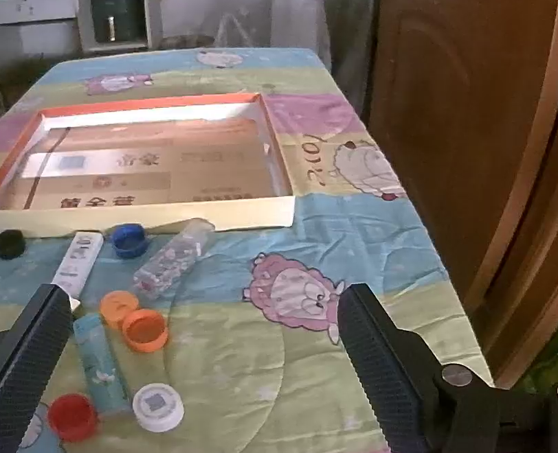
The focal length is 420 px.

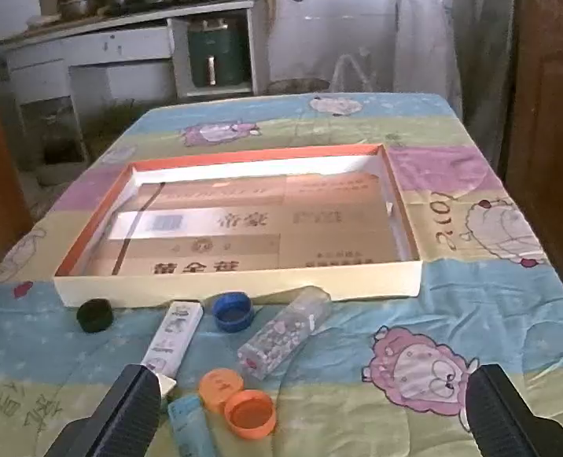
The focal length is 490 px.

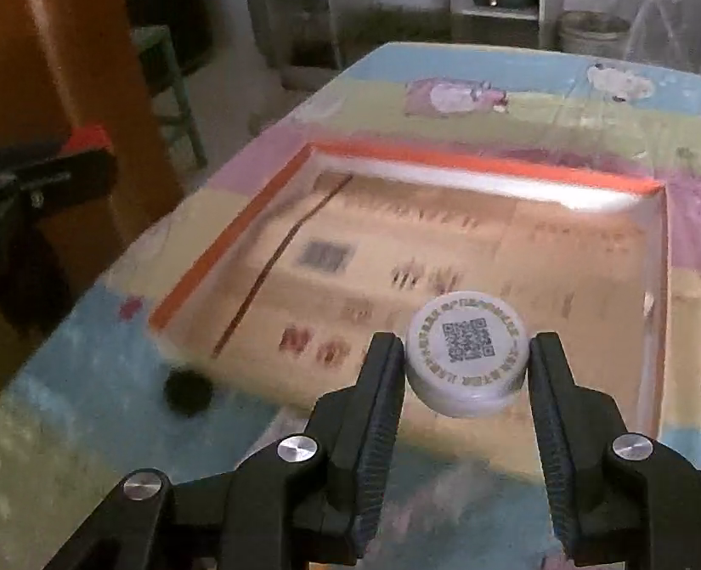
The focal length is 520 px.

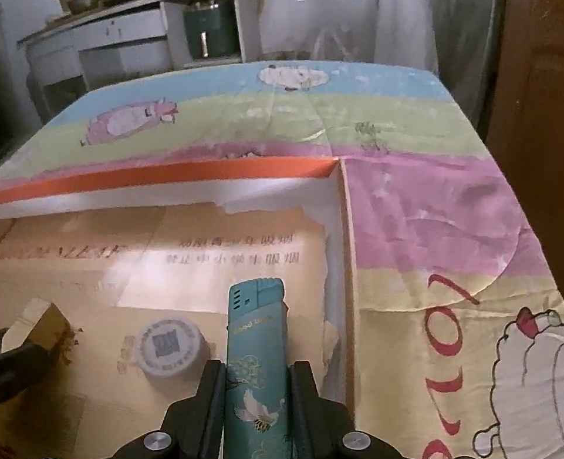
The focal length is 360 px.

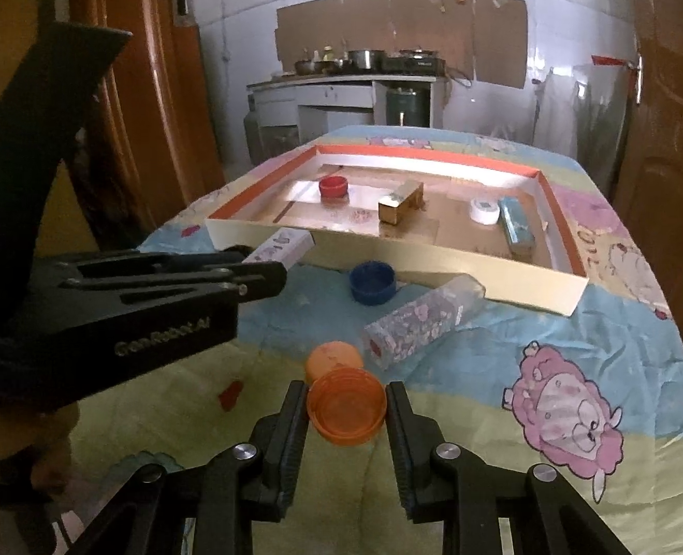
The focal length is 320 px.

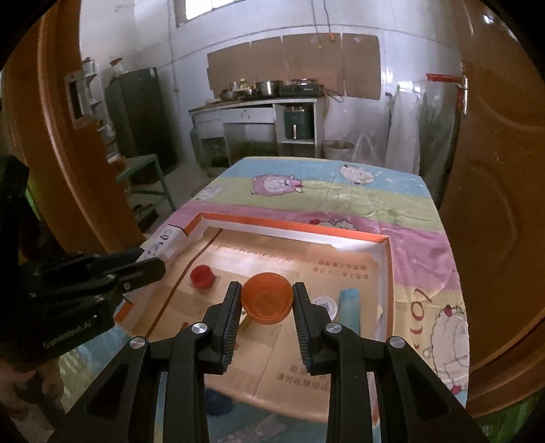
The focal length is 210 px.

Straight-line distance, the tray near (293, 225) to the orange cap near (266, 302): nineteen centimetres.
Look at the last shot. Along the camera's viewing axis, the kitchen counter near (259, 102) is one hundred forty centimetres out.
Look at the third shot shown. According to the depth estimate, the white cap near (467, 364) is twelve centimetres from the camera.
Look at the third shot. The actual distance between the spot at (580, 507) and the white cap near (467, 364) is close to five centimetres.
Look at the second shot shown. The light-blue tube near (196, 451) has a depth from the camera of twenty-five centimetres.
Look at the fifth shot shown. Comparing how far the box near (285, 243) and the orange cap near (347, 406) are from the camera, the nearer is the orange cap.
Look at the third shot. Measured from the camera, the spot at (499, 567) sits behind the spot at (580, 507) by fourteen centimetres.
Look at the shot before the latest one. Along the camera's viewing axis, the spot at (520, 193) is thirty-two centimetres out.
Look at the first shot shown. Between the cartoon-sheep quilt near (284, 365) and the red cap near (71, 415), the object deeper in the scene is the cartoon-sheep quilt.
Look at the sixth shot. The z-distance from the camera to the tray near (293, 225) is twenty-nine centimetres.
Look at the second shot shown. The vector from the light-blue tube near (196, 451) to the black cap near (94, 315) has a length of sixteen centimetres.
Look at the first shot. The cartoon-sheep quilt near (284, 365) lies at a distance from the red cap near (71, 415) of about fourteen centimetres.
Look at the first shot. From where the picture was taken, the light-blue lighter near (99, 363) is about twenty-five centimetres away.
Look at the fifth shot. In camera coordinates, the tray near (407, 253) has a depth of twenty centimetres.
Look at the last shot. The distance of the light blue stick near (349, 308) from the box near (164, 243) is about nineteen centimetres.
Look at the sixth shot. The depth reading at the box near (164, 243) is sixteen centimetres.
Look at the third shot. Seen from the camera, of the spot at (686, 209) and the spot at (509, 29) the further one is the spot at (509, 29).
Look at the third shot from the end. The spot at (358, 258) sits nineteen centimetres from the camera.
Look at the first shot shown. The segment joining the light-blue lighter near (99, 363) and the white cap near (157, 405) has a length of five centimetres.
